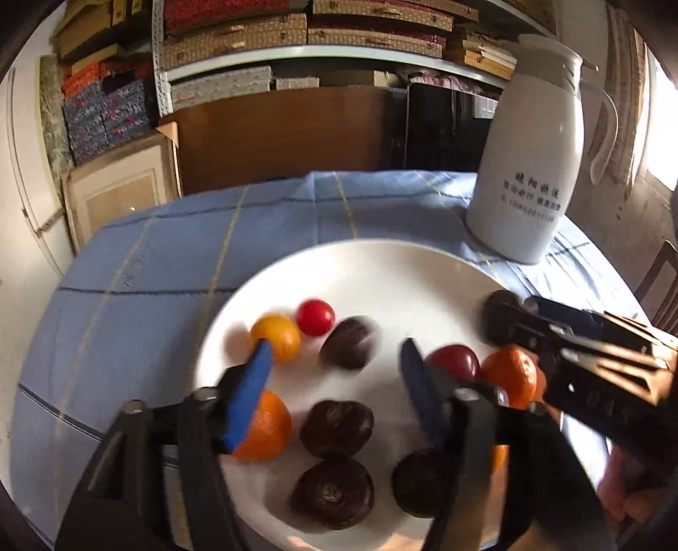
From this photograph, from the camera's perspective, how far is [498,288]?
0.660 ft

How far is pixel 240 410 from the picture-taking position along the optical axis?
0.075 meters

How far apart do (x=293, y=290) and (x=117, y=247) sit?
317 millimetres

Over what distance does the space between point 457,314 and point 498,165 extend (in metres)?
0.191

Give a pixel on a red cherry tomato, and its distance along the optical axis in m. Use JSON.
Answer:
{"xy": [315, 316], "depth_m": 0.183}

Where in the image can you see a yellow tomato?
(275,337)

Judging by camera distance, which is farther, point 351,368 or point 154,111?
point 154,111

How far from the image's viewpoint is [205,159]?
81.9cm

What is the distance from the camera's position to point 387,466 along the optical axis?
0.128 metres

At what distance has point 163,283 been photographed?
24.6 centimetres

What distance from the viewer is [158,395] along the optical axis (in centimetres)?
15.6

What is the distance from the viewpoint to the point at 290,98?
76.2 centimetres

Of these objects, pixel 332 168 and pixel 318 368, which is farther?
pixel 332 168

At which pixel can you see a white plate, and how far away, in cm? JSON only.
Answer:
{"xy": [382, 263], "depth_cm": 23.9}

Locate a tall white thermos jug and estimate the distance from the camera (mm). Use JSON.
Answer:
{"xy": [529, 169], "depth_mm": 213}

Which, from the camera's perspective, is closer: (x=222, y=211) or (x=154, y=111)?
(x=222, y=211)

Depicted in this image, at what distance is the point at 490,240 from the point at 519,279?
66 millimetres

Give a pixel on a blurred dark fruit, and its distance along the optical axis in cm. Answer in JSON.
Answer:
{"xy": [347, 343], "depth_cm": 14.9}

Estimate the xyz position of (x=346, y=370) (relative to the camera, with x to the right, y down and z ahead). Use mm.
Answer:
(7, 56, 152)

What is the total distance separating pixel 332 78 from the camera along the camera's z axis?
80.6cm

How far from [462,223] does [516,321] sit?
261 mm

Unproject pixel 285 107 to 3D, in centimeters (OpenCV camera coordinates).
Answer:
(-18.0, -61.5, 78.0)
